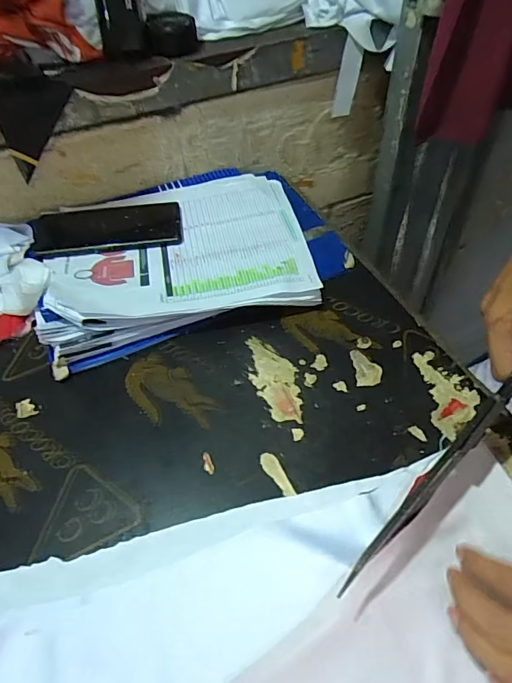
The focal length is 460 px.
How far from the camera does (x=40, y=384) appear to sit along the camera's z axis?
0.445 meters

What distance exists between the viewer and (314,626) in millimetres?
302

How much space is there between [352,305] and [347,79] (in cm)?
33.2

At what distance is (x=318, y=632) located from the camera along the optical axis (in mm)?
300

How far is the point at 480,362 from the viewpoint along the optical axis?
4.104 feet

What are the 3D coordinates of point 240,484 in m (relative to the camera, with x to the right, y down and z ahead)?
(-0.013, 0.117, 0.372)

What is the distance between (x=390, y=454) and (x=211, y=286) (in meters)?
0.241

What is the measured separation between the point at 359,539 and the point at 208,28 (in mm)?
562

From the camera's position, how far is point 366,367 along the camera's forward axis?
439mm

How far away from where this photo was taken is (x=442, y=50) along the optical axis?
19.34 inches

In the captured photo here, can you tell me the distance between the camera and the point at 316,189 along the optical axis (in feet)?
2.381

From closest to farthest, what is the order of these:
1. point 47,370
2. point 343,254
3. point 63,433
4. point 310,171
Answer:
point 63,433 < point 47,370 < point 343,254 < point 310,171

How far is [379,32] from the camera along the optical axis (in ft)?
1.866

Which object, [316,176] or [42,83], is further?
[316,176]

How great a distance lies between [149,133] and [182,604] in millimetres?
504

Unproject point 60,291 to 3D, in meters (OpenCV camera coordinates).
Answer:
(-0.202, -0.052, 0.468)

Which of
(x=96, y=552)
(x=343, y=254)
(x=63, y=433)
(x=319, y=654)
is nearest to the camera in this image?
(x=319, y=654)

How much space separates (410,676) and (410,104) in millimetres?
616

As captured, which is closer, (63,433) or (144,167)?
(63,433)

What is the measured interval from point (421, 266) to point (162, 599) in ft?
2.317

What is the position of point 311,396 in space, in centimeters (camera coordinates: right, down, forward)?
(5.1, 5.1, 42.2)

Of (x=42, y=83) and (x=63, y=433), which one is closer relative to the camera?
(x=63, y=433)

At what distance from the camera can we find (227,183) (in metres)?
0.596
